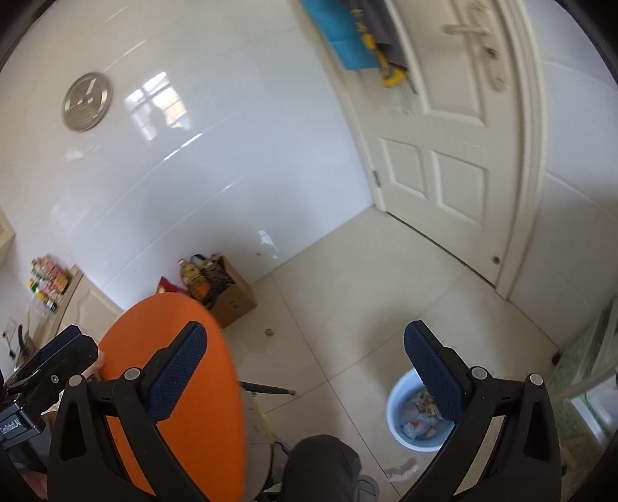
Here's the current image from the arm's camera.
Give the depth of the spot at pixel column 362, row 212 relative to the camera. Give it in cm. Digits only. 153.2
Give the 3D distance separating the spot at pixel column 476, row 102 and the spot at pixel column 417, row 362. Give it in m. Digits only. 0.744
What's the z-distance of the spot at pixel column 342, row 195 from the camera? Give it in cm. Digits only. 142.1
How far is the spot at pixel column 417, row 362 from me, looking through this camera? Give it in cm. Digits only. 9.0
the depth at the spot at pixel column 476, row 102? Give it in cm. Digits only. 44.1
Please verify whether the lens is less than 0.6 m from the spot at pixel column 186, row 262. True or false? false
